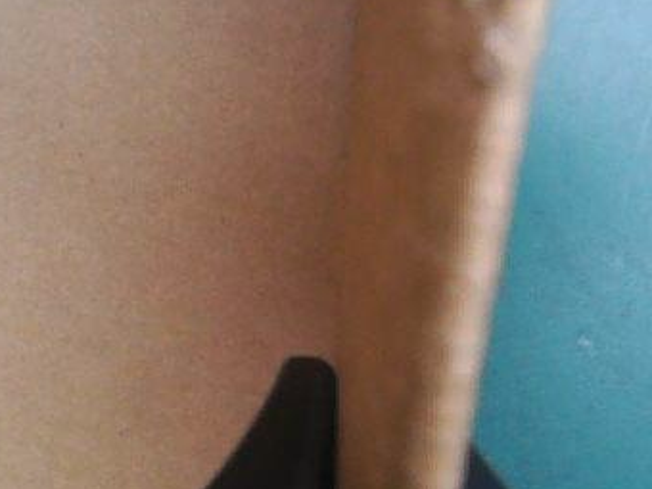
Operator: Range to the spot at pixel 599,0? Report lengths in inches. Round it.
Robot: ~6 in.
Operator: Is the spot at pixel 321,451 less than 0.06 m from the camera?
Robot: No.
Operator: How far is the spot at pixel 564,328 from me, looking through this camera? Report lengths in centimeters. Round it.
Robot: ~17 cm.
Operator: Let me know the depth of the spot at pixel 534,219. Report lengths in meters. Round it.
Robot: ~0.17 m.
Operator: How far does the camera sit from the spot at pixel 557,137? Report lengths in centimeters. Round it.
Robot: ~16 cm.
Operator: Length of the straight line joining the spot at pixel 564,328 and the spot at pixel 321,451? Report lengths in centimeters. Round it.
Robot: ~9 cm.
